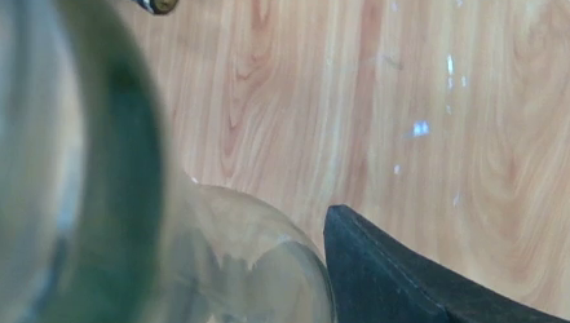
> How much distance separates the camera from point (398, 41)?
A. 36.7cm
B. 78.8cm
A
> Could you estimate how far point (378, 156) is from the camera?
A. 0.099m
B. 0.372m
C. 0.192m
B
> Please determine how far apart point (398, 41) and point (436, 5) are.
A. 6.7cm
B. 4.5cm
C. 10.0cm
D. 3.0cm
D
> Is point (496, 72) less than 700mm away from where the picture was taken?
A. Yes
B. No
A
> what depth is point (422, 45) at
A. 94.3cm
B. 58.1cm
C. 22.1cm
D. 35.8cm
D
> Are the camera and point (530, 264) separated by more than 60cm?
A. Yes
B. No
B
